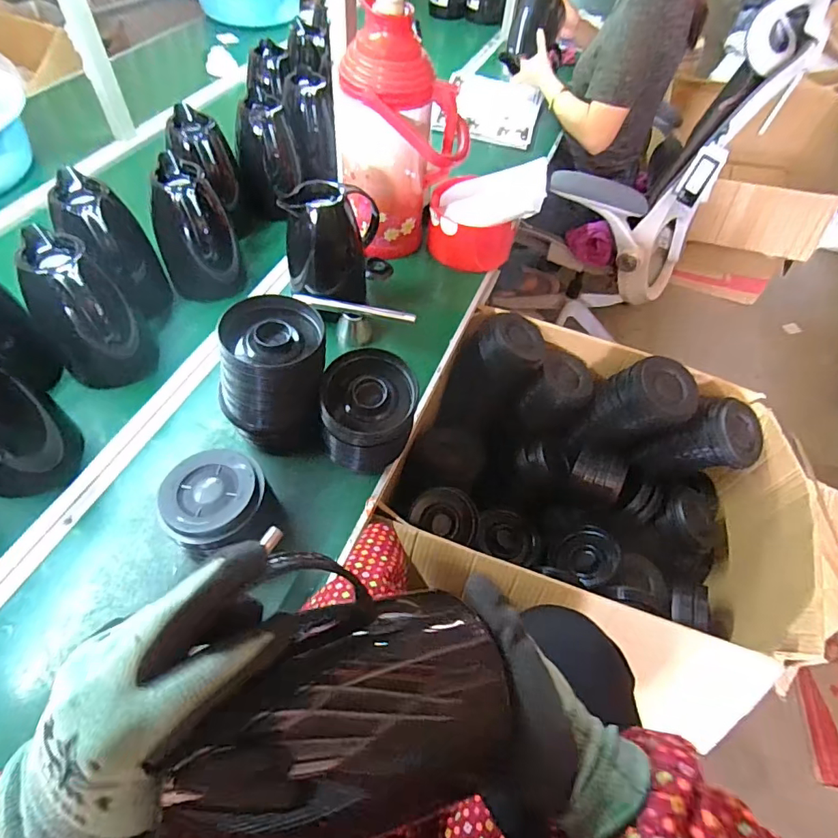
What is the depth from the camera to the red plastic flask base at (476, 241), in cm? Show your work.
Edges: (470, 176), (470, 273)
True span across the view ≈ 19.4 cm
Span in the image = 273 - 176 = 97 px
Focal length ≈ 490 px
Depth = focal length · true span / span in the image = 490 · 19.4 / 97 = 98.0 cm
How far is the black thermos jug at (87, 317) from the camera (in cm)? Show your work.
Edges: (22, 229), (141, 380)
True span across the view ≈ 27.3 cm
Span in the image = √((141 - 22)² + (380 - 229)²) = 192 px
Depth = focal length · true span / span in the image = 490 · 27.3 / 192 = 69.7 cm
